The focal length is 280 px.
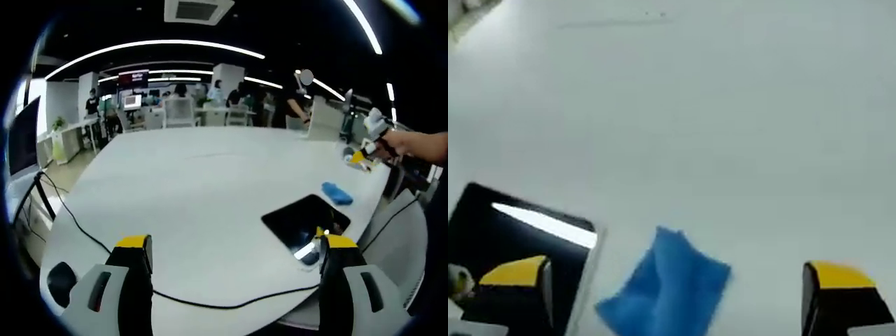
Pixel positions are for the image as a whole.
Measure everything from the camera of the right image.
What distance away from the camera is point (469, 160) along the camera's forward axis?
0.351 m

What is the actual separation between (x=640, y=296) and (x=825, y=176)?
21.5 cm

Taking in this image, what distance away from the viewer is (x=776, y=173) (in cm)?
27.6

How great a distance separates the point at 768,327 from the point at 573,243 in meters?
0.198

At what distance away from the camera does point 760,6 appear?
1.489ft

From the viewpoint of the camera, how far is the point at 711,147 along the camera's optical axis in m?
0.304

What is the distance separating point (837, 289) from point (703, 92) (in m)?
0.301

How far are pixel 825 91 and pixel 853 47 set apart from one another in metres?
0.142

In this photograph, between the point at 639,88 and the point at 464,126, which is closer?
the point at 639,88

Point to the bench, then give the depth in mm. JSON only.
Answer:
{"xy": [756, 77], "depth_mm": 351}

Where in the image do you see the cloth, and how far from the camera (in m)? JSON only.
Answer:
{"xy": [667, 299], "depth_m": 0.208}

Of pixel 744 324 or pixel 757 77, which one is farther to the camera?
pixel 757 77

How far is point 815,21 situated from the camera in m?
0.409

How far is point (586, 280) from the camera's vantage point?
0.242m

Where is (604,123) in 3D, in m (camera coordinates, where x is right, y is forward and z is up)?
(-0.085, 0.345, 0.056)

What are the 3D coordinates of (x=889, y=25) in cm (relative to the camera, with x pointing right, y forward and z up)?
(45.0, 38.9, 27.1)

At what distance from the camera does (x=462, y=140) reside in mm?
379

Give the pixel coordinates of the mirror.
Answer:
(503, 239)

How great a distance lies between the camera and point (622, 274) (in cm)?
24.5
